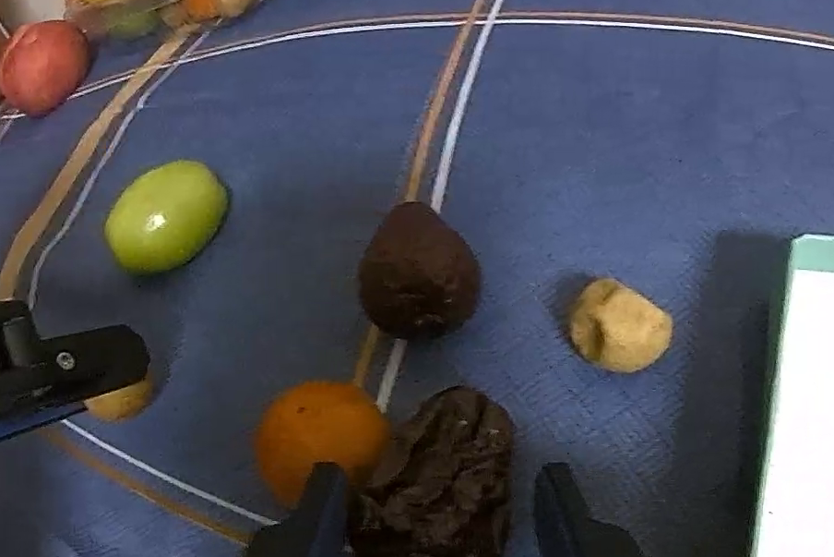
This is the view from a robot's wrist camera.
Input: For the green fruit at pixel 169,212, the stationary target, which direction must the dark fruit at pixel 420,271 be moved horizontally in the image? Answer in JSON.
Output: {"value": "left"}
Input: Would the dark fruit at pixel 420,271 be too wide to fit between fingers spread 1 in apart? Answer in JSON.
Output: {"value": true}
